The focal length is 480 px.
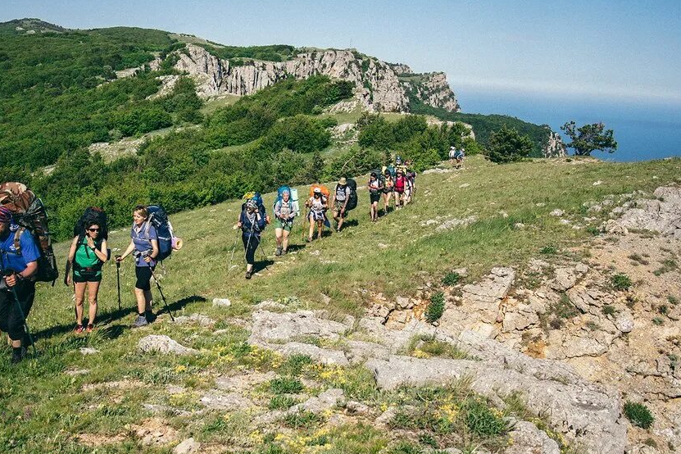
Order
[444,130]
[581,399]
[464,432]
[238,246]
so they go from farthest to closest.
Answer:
[444,130] > [238,246] > [581,399] > [464,432]

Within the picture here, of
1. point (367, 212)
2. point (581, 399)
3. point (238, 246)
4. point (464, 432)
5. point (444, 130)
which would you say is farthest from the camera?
point (444, 130)

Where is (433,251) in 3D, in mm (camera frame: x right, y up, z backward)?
(3085, -823, -17248)

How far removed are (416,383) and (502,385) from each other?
1.39 metres

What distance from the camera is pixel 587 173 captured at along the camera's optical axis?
2710cm

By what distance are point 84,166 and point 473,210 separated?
69.4 m

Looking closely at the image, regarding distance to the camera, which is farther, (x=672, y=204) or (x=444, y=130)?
(x=444, y=130)

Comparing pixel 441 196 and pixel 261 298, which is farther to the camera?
pixel 441 196

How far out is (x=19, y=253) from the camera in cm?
799

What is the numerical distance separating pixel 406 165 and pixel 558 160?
1693 cm

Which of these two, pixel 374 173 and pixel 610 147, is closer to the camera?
pixel 374 173

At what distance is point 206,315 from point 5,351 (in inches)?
169

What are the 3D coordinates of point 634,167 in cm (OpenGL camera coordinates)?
(1474, 305, -2719)

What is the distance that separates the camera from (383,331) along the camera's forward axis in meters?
11.6

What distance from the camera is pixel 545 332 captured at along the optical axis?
1411cm

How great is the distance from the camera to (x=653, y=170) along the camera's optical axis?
25.4 meters

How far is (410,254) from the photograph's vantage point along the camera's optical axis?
17.2 meters

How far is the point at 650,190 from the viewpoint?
2137cm

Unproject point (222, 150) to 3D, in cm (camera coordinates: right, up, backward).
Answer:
(-1927, 1241, -7615)

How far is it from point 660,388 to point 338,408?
10118 mm

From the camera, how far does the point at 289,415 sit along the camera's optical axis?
699 cm

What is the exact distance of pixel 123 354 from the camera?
28.2 feet

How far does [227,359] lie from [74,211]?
42.9 meters
